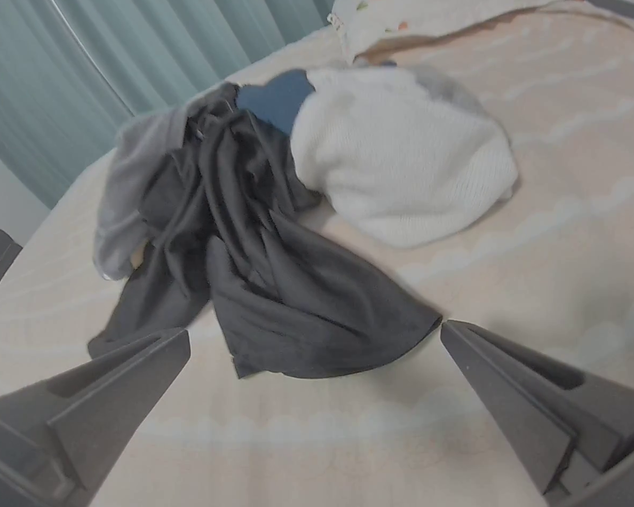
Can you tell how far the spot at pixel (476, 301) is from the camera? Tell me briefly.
About 14.3 cm.
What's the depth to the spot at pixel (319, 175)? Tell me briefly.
Approximately 18.0 cm.
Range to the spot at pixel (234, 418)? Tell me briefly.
It's roughly 16.4 cm from the lens.
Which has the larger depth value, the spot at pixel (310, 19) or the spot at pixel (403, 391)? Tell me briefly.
Looks like the spot at pixel (310, 19).
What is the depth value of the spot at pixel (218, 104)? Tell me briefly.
Depth: 27.3 cm.
